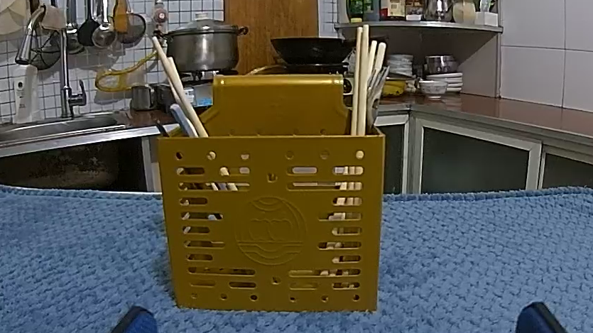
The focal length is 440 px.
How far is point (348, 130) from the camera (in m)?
0.355
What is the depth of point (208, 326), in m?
0.287
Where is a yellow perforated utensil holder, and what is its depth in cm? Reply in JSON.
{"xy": [271, 223], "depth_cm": 29.3}
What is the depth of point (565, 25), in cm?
149.7
